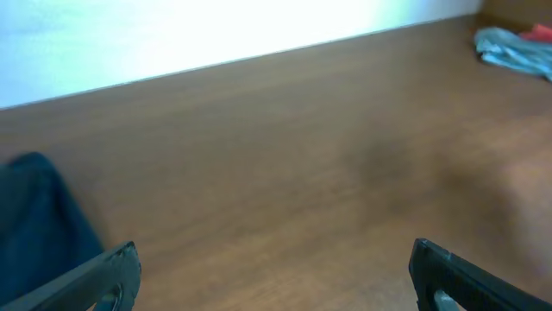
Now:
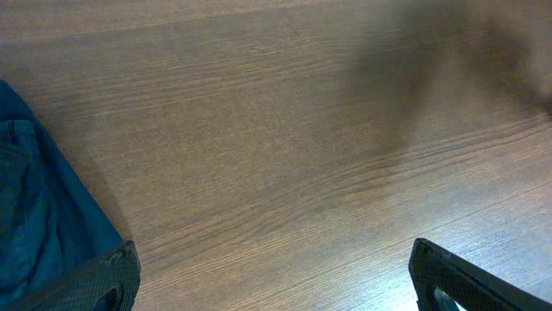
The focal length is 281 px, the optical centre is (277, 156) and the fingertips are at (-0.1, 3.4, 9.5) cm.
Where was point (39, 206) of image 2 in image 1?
[31, 222]
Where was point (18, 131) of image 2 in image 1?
[36, 168]
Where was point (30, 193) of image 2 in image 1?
[28, 210]
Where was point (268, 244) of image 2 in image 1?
[250, 244]
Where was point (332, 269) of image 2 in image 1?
[319, 269]
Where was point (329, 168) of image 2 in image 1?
[317, 188]
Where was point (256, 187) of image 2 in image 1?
[242, 201]
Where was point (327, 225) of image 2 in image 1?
[311, 229]
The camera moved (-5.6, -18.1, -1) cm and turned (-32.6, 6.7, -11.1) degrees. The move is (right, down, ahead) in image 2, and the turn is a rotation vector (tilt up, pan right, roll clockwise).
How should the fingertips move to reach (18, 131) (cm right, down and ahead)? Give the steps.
In image 1: (36, 168)
Lens distortion: small
With the camera's turn undone = (36, 168) rotated by (32.6, -6.7, 11.1) degrees = (-76, -93)
Shift in y = -93 - 131 = -224 px
Pixels from centre = -93 - 156 = -249 px
Depth = (focal length * move down - pixels from centre * move ahead) / shift = (281 * (-18.1) - (-249) * (-1)) / (-224) = (-5086.1 - 249) / (-224) = -5335.1 / (-224) = 23.8 cm
Right of the camera: about -22.2 cm
Down from the camera: about -2.1 cm
From the fingertips = (right, down, depth) - fingertips = (-22.2, -2.1, 23.8) - (-0.1, 3.4, 9.5) = (-22.1, -5.5, 14.3) cm
Between the fingers? no
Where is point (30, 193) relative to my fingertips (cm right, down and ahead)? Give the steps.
In image 1: (28, 210)
Lens distortion: small
With the camera's turn undone = (28, 210) rotated by (32.6, -6.7, 11.1) degrees = (-64, -28)
Shift in y = -28 - 193 = -221 px
Pixels from centre = -28 - 156 = -184 px
Depth = (focal length * move down - pixels from centre * move ahead) / shift = (281 * (-18.1) - (-184) * (-1)) / (-221) = (-5086.1 - 184) / (-221) = -5270.1 / (-221) = 23.8 cm
Right of the camera: about -21.2 cm
Down from the camera: about 3.2 cm
From the fingertips = (right, down, depth) - fingertips = (-21.2, 3.2, 23.8) - (-0.1, 3.4, 9.5) = (-21.1, -0.2, 14.3) cm
Between the fingers? no
